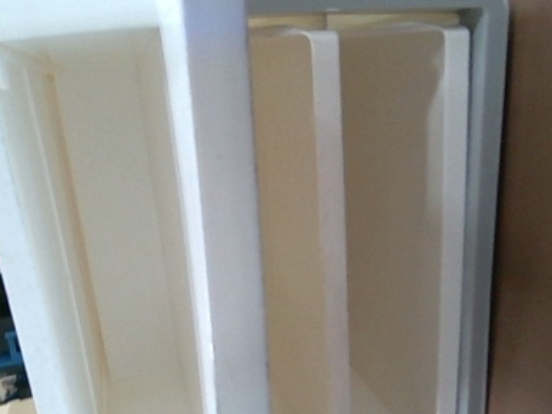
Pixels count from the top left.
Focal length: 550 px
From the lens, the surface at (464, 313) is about 28 cm away.
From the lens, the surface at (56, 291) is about 23 cm away.
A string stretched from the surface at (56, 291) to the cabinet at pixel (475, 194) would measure 20 cm.
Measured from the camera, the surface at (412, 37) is 28 cm away.
